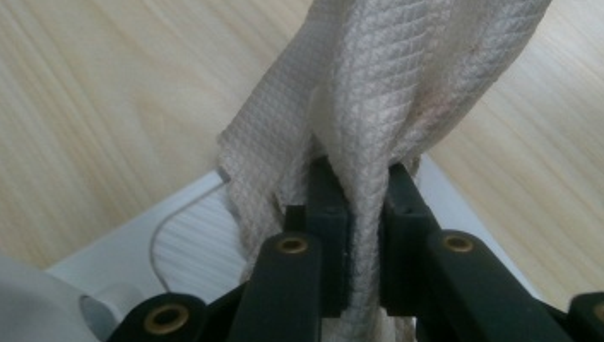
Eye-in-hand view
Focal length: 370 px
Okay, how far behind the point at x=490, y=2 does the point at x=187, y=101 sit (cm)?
7.9 cm
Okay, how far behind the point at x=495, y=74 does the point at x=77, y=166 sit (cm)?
6.1 cm
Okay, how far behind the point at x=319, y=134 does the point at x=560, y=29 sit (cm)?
9.6 cm
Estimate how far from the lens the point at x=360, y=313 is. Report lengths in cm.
8.0 cm
